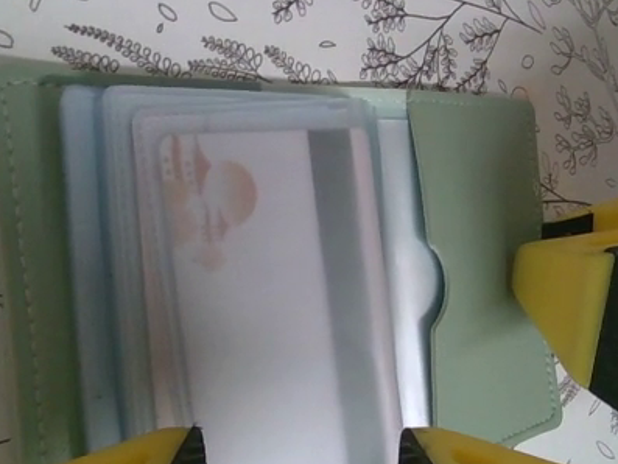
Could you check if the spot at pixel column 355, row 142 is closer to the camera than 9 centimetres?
no

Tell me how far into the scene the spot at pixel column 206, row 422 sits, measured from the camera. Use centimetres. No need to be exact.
12 centimetres

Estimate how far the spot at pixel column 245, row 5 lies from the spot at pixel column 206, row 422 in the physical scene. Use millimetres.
92 millimetres

